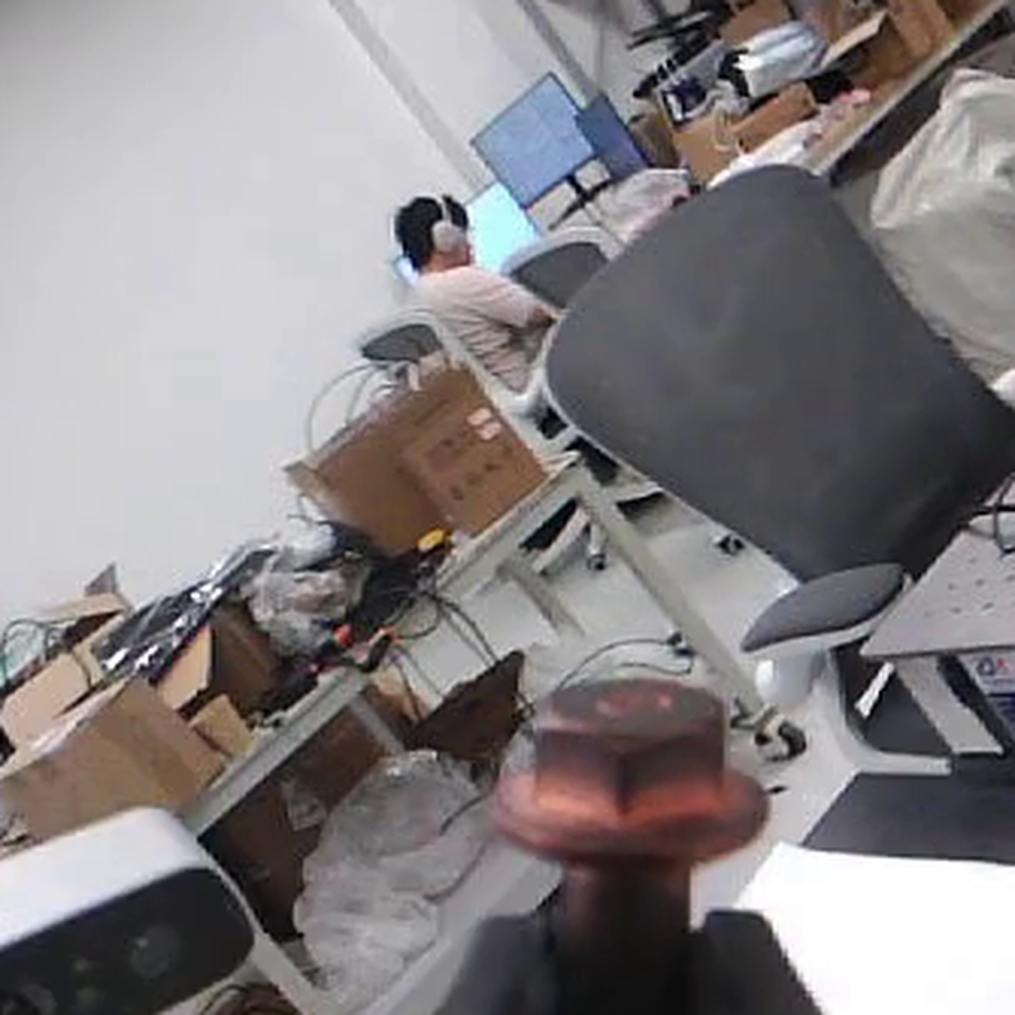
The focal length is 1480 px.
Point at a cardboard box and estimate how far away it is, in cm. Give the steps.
Location: (119, 749)
Edges: (31, 834), (182, 718)
Size in the image = √((182 - 31)² + (834 - 718)²) = 190 px
Actual size ≈ 28.1 cm
Depth = focal length · actual size / size in the image = 1480 · 28.1 / 190 = 218.9 cm
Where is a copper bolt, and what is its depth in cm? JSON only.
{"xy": [631, 795], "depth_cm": 9.7}
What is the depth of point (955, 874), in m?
0.762
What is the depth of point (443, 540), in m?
2.633
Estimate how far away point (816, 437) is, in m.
1.695
